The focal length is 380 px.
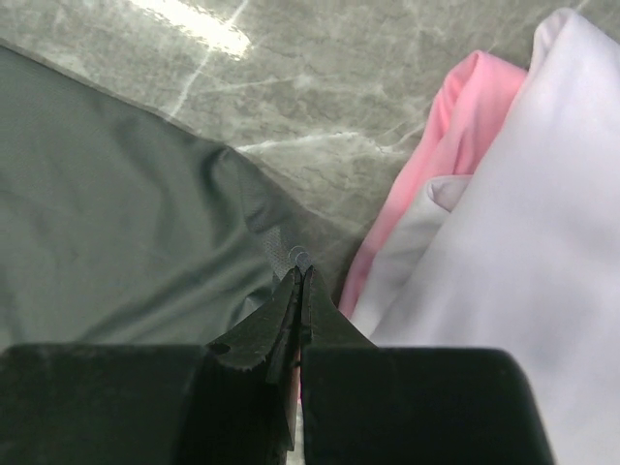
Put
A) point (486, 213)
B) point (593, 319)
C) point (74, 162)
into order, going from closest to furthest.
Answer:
point (486, 213)
point (593, 319)
point (74, 162)

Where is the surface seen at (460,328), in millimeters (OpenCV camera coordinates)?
(63, 44, 168)

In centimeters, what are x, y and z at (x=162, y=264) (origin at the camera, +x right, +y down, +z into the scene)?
(-8.7, 1.9, 21.4)

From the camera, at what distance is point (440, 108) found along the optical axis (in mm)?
177

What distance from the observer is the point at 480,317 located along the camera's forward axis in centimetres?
16.8

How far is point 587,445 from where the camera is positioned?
18.4 cm

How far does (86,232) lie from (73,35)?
9.9 cm

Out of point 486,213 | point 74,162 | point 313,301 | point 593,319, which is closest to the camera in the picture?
point 313,301

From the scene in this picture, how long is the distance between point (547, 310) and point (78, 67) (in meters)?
0.246

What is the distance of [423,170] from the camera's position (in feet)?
0.572

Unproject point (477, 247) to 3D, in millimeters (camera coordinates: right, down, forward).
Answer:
(66, 7, 157)

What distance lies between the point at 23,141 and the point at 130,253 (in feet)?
0.250

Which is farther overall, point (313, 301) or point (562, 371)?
point (562, 371)

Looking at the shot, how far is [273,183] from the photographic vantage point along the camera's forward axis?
19.7 cm

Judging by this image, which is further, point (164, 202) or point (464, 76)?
point (164, 202)

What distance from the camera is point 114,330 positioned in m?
0.230

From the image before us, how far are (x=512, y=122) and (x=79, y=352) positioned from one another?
16.1 cm

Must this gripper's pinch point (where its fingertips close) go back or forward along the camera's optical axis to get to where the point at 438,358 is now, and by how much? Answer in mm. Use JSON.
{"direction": "back", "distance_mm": 116}

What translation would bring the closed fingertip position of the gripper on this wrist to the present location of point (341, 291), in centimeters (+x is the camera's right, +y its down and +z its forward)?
(1.9, 1.6, 6.8)

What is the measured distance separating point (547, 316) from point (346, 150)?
12.1 centimetres

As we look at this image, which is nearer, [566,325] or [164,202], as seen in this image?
[566,325]

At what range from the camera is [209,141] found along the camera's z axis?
7.50 inches

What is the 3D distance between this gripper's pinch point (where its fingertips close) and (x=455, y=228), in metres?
0.065

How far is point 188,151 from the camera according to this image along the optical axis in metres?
0.192

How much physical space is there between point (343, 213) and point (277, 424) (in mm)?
146

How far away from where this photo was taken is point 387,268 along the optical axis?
0.590 ft

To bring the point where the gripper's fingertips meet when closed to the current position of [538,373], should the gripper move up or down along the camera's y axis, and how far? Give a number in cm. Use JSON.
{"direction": "down", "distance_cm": 4.8}
